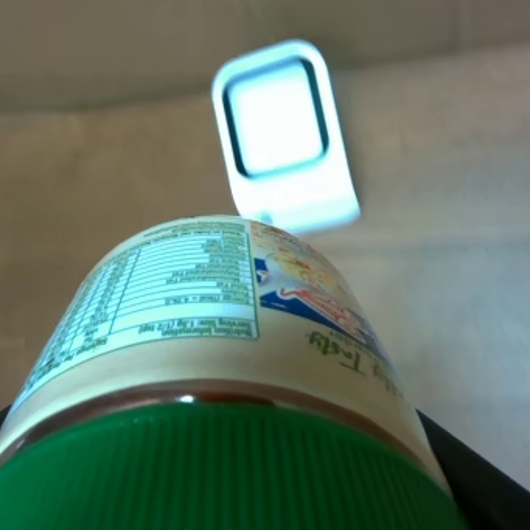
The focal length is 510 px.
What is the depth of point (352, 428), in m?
0.060
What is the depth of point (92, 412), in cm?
6.1
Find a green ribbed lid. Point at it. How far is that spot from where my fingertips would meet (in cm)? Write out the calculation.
Where the fingertips would meet: pixel (218, 433), depth ≈ 9.5 cm
Green ribbed lid: pixel (173, 465), depth ≈ 5.2 cm
Forward = object depth - fingertip depth = 5.2 - 9.5 = -4.3 cm
Right of the fingertips ≈ -0.5 cm
Down from the fingertips ≈ -1.2 cm
Total distance = √(forward² + right² + down²) = √((-4.3)² + (-0.5)² + (-1.2)²) = 4.5 cm
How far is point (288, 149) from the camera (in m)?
0.369
